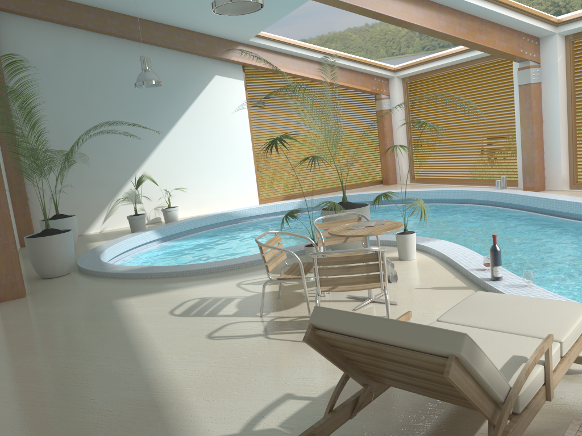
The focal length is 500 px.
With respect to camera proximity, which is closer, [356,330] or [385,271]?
[356,330]

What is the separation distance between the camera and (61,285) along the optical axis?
689 centimetres

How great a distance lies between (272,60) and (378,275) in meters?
10.1

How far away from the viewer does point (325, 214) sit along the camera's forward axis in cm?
661

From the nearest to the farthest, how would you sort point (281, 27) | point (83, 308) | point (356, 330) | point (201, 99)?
point (356, 330), point (83, 308), point (201, 99), point (281, 27)

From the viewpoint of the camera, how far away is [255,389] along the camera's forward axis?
3324 millimetres

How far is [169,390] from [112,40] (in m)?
10.2

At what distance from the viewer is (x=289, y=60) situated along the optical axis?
13.1m

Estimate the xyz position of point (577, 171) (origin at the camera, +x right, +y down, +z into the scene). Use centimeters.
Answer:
(571, -92, 1006)

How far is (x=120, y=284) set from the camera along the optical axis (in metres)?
6.61

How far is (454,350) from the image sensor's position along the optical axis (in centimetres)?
173

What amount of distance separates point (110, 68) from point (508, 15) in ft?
27.8

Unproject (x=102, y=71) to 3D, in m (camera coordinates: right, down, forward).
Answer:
(-4.31, -3.35, 11.53)

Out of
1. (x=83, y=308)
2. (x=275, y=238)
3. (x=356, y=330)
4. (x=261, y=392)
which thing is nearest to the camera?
(x=356, y=330)

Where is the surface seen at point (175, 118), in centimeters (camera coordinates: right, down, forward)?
(-281, -243, 1233)

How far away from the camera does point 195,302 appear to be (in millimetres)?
5406

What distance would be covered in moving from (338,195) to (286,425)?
10411mm

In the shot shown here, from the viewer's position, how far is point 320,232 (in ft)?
17.1

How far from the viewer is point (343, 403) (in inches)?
94.1

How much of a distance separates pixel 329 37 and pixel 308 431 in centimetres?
1919

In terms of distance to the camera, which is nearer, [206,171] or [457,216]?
[457,216]

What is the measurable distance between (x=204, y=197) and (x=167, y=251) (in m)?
3.14

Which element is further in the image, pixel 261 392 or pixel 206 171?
pixel 206 171
